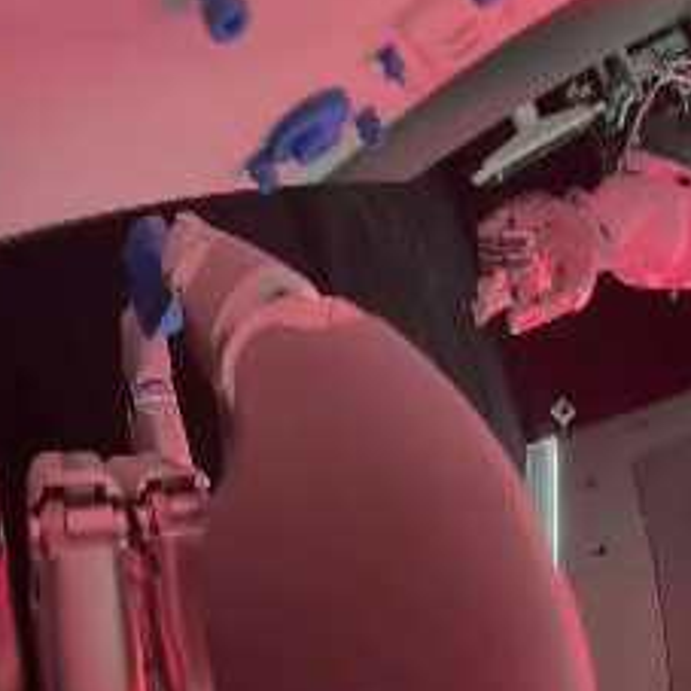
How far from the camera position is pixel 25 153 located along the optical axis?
4.58 inches

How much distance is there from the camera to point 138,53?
112 millimetres

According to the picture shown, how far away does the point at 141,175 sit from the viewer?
198 millimetres

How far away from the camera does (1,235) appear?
146 millimetres

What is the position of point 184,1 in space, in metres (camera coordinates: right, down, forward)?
(-0.043, -0.085, 0.103)

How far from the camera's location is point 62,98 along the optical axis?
10.7cm

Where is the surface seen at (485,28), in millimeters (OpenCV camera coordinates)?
(106, -179, 263)

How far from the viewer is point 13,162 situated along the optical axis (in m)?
0.12

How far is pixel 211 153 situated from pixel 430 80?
0.20m

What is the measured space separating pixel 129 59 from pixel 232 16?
1.57 inches

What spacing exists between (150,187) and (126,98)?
0.09m

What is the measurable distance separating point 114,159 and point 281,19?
91mm

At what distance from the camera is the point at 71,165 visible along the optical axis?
0.14 metres

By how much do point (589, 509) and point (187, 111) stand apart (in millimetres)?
2558

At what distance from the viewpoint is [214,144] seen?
0.22 m

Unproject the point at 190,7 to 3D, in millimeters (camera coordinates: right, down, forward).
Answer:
(-43, -86, 107)

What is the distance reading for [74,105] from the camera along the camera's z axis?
11.5cm
